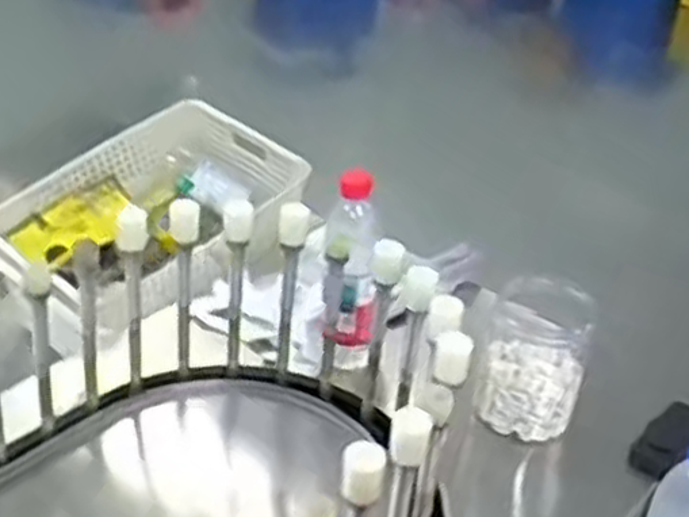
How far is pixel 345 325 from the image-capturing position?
1039 millimetres

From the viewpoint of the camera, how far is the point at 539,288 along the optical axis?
102.5 centimetres

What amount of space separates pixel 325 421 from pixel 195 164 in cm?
50.5

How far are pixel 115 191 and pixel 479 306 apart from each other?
1.639ft

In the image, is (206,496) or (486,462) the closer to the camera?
(486,462)

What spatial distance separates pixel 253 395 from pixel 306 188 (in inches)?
14.36

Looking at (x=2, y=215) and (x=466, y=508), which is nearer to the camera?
(x=466, y=508)

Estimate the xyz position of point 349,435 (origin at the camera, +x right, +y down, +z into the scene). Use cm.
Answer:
(0.6, 18.1, 100.3)

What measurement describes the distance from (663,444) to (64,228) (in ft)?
2.591

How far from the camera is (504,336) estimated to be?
985 mm

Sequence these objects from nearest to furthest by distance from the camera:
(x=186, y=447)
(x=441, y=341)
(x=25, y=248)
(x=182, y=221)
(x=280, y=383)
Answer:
(x=441, y=341) < (x=182, y=221) < (x=280, y=383) < (x=186, y=447) < (x=25, y=248)

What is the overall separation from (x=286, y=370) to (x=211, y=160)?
0.432 metres

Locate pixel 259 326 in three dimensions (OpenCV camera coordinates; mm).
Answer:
(-96, 77, 1113)

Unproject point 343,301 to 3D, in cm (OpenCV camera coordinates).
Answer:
(-0.1, 4.4, 102.0)

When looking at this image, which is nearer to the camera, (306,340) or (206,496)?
(306,340)

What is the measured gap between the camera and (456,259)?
124.0 centimetres

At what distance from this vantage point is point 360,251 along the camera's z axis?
100.2 cm

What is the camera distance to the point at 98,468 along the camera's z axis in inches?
39.01

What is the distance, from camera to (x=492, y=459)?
984 mm

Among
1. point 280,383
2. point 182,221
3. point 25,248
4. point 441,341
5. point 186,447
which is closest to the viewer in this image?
point 441,341

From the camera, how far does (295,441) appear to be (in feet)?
3.394

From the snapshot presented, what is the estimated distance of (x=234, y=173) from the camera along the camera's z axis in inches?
53.63

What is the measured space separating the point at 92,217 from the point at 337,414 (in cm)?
48.6
